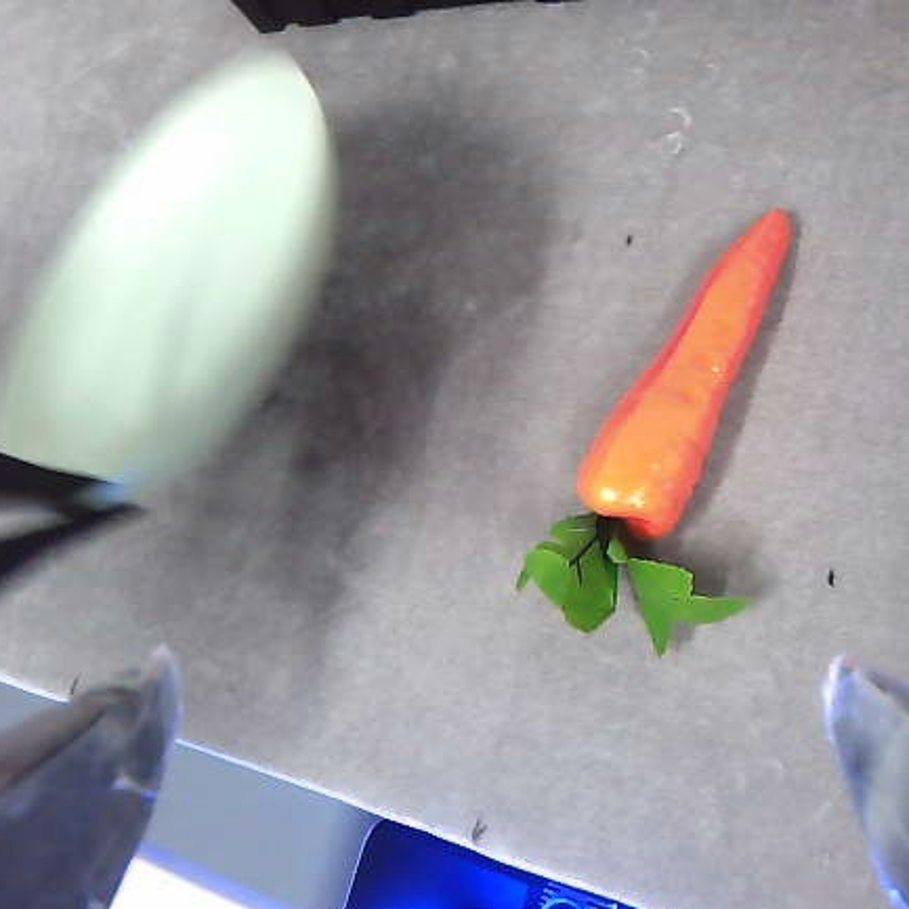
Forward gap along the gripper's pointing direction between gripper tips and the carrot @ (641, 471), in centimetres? approx. 21 cm
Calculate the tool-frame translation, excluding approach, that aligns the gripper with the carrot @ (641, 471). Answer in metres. right: 0.05 m and down: 0.04 m
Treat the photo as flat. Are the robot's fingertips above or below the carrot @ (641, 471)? below
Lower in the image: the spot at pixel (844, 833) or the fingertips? the spot at pixel (844, 833)
